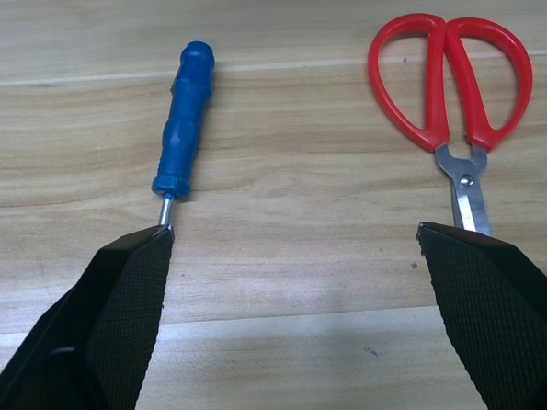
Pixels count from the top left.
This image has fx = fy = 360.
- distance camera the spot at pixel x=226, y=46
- Roughly 224 millimetres.
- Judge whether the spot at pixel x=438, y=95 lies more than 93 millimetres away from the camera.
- Yes.
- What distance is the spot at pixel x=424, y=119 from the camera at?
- Roughly 209 millimetres.
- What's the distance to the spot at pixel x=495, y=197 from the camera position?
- Roughly 192 millimetres.
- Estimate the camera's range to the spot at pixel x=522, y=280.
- Roughly 68 millimetres.
